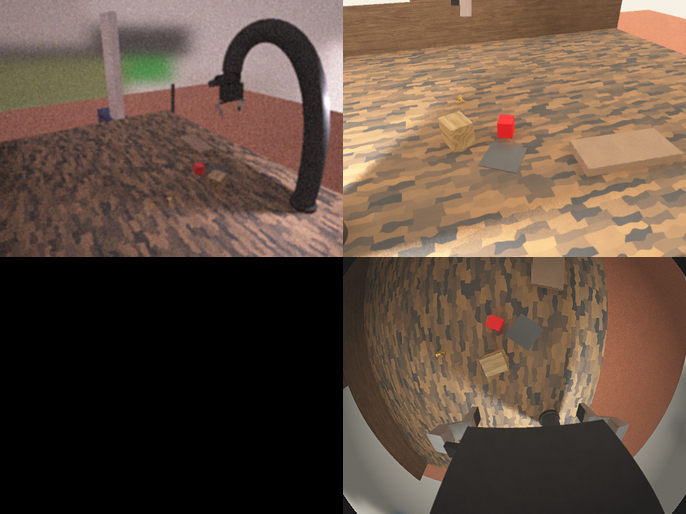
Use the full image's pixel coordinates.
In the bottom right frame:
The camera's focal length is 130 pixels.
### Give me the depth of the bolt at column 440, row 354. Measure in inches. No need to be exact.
15 inches

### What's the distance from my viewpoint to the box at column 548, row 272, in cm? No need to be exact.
25 centimetres

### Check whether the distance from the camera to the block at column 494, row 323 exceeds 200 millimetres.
yes

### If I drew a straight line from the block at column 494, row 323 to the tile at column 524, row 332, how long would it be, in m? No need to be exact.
0.10 metres

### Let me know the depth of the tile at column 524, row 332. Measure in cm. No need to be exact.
36 centimetres

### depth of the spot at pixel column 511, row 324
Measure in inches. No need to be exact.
14 inches

